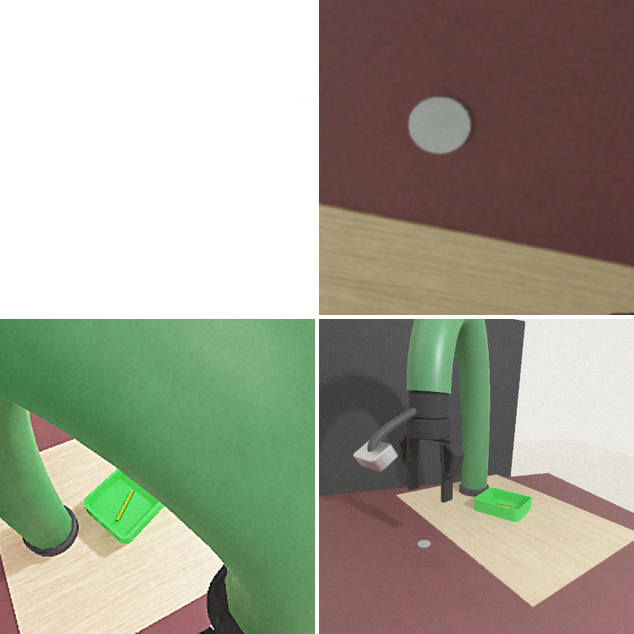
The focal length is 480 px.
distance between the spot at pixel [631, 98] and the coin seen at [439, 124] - 7.8 cm.
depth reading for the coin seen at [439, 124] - 20.2 cm.
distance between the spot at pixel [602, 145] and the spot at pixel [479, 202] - 5.9 cm.
